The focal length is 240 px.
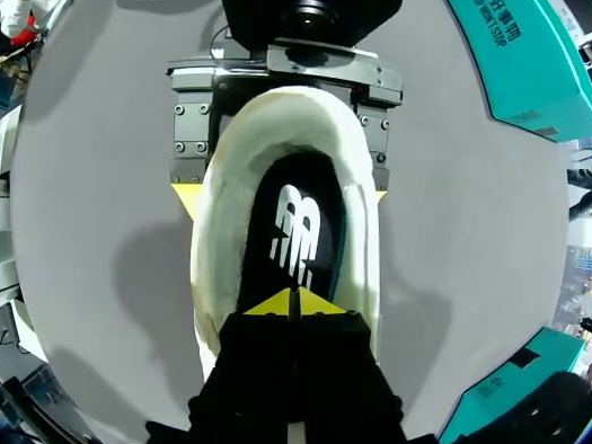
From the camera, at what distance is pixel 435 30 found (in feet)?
0.606

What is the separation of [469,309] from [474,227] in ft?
0.321

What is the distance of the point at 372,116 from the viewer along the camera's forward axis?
0.124 meters

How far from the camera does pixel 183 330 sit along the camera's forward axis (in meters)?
0.171

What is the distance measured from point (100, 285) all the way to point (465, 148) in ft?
1.249

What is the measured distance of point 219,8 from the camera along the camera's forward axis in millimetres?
154

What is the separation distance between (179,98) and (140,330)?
0.193 meters

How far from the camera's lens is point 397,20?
0.178 m

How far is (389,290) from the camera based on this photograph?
0.192 metres

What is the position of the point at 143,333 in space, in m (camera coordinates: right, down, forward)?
(-0.135, 0.103, 0.166)

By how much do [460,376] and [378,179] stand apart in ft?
1.049

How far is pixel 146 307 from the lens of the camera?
166 mm

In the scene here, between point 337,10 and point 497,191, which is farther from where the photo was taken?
point 497,191

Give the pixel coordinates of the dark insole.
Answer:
[296, 230]

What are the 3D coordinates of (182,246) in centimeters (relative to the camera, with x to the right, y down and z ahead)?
(-8.6, 2.0, 16.7)

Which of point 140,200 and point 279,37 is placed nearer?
point 279,37

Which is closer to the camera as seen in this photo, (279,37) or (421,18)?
(279,37)

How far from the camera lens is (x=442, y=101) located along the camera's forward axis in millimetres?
189
